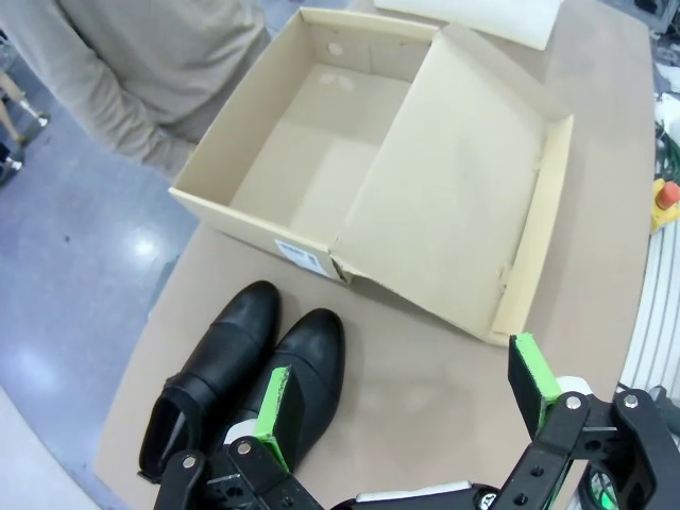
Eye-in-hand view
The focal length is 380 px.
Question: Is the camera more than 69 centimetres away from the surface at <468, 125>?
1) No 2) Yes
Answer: 1

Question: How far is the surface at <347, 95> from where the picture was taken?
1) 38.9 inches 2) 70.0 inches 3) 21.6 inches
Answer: 3

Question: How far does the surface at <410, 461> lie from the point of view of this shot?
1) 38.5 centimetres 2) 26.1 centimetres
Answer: 1

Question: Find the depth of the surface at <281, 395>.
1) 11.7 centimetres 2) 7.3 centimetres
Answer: 1

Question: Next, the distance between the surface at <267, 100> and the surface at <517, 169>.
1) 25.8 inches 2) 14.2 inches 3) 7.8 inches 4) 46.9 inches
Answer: 2

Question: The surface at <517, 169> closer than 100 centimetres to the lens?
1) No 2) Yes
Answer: 2

